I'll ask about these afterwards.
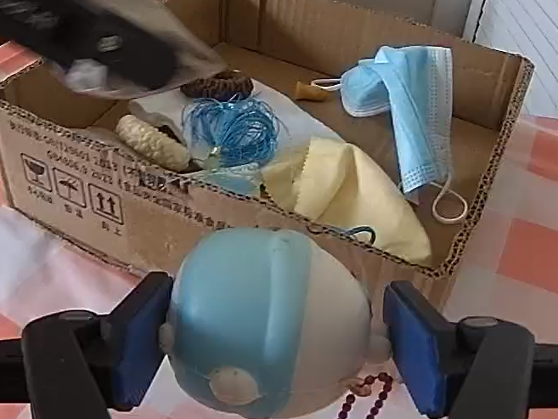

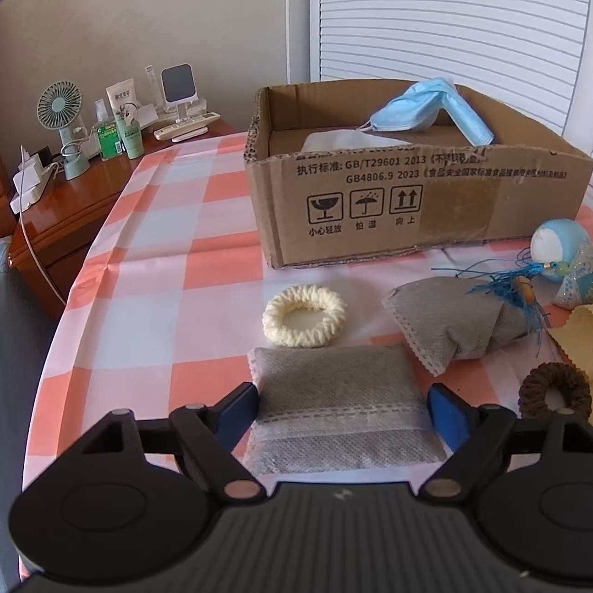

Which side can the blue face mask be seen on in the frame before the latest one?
Right.
